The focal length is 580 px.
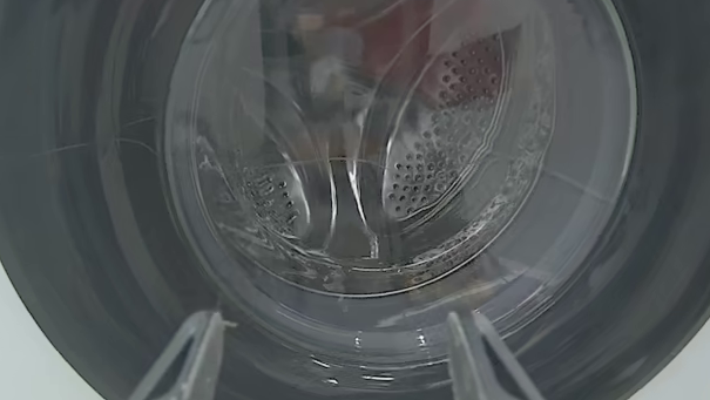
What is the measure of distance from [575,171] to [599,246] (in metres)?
0.056

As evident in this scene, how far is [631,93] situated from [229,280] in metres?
0.283

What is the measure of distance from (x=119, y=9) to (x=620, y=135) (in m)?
0.310

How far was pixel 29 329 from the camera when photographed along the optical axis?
1.118 ft

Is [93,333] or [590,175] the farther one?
[590,175]

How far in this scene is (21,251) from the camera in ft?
0.987

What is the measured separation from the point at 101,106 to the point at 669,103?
13.09 inches

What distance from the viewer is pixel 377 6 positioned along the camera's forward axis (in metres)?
0.356

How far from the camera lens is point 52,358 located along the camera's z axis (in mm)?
350

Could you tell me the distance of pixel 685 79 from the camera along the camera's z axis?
0.366 metres

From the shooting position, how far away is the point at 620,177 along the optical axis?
401 mm

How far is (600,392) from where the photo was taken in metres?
0.423

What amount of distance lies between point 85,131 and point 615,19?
1.006 ft

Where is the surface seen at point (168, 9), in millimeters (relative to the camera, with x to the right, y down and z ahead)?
(-93, -93, 300)

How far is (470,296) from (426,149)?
0.387 feet

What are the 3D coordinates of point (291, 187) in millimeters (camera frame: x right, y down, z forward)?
(-43, -8, 393)

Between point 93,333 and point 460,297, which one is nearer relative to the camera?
point 93,333

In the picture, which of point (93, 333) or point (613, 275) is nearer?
point (93, 333)

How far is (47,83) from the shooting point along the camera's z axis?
0.282 meters

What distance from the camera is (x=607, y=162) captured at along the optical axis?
403 millimetres

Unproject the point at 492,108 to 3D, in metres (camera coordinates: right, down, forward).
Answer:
(0.092, -0.060, 0.405)
